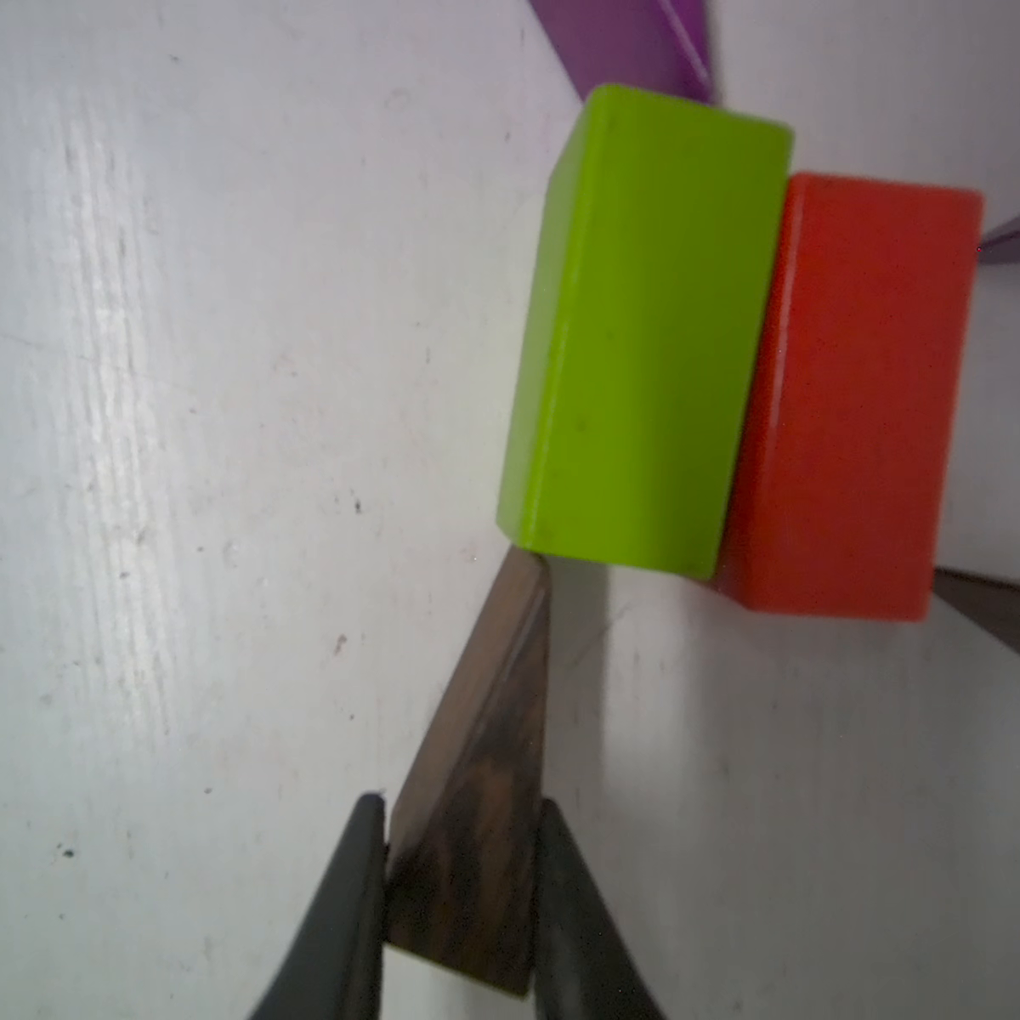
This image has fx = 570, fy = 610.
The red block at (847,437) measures 3.1 centimetres across.
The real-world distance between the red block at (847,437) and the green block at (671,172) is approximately 4.6 centimetres.
